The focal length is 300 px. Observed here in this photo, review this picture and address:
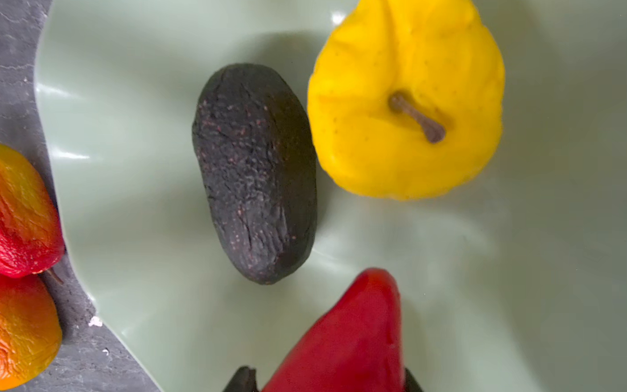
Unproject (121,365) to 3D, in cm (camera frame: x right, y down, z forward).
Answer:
(-14.0, 11.6, 22.3)

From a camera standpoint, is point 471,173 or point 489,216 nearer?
point 471,173

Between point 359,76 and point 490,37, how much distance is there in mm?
38

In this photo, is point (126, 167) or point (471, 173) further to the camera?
point (126, 167)

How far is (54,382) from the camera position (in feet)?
0.803

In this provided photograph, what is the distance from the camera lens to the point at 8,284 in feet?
0.660

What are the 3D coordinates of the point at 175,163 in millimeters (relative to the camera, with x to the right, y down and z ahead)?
(-63, -13, 143)

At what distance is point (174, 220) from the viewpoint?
14.4 centimetres

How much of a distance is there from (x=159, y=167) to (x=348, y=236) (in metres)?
0.094

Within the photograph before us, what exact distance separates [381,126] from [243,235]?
0.072 metres

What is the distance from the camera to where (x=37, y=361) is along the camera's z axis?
206mm

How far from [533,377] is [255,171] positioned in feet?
0.413

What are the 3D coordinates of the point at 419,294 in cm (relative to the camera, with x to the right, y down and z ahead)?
(5.4, 4.7, 14.7)

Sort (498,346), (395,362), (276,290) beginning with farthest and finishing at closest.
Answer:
(276,290) → (498,346) → (395,362)

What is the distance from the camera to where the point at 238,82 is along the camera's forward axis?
12.4 cm

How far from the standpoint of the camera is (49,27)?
0.369ft

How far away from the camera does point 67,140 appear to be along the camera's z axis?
12.5 centimetres

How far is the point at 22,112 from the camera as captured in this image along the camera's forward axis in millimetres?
203

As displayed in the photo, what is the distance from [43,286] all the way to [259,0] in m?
0.235

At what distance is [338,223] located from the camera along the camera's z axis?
15.4 centimetres

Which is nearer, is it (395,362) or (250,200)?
(395,362)

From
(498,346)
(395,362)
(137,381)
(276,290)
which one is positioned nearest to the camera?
(395,362)

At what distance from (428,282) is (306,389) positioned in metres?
0.094
